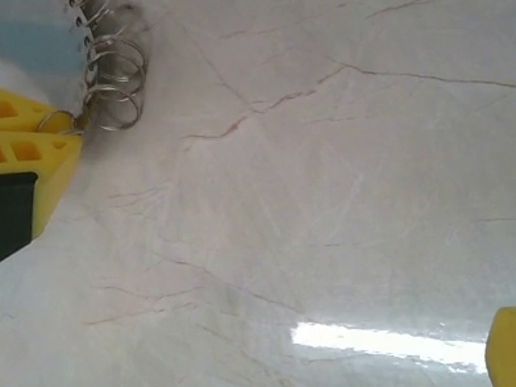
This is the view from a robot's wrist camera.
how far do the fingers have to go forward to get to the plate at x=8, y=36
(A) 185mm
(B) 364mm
(A) 185mm
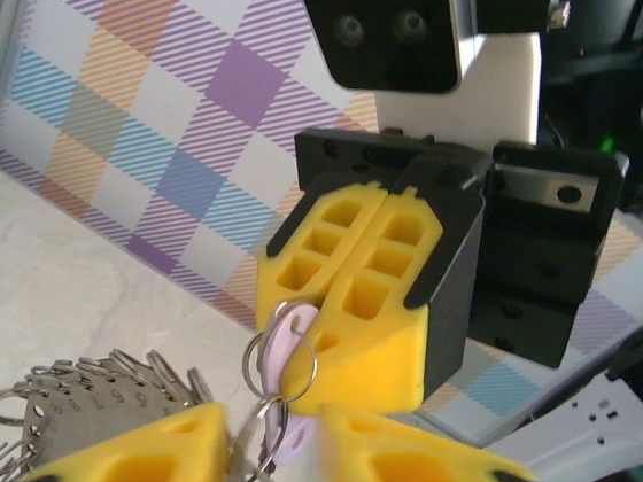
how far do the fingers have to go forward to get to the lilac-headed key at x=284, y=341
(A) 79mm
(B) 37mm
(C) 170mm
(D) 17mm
(D) 17mm
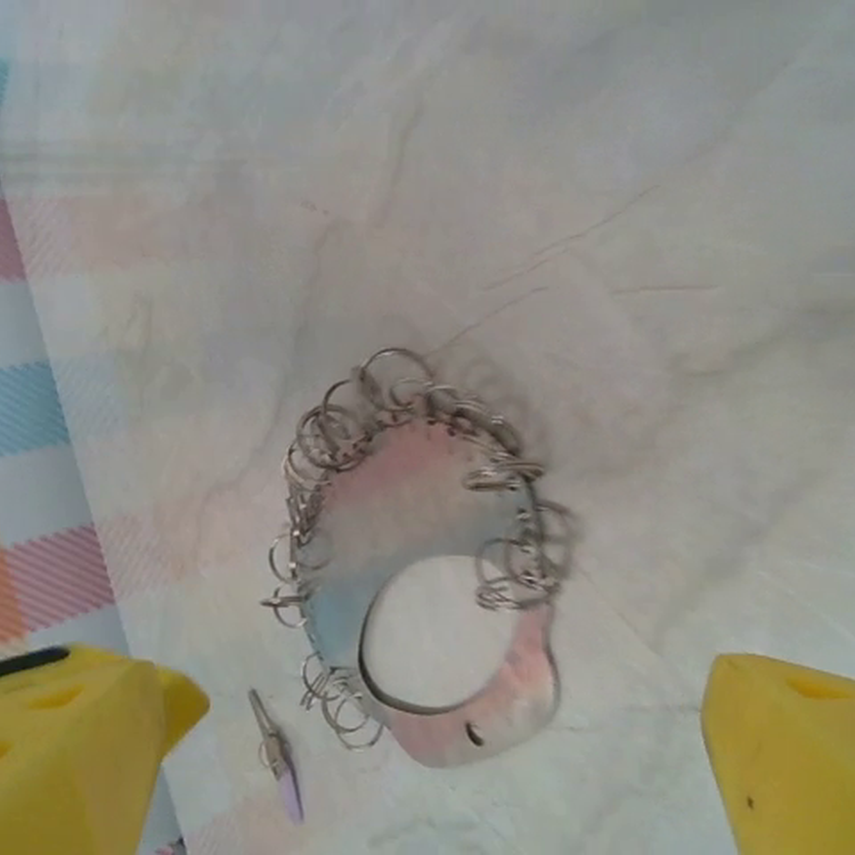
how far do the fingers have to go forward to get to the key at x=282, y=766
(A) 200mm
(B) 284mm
(A) 200mm
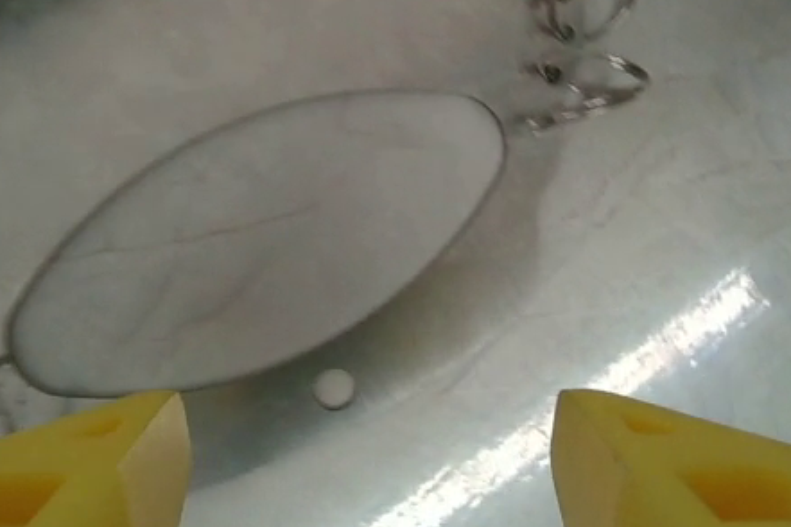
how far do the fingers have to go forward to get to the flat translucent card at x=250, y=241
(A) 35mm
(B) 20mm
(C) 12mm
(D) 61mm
(D) 61mm
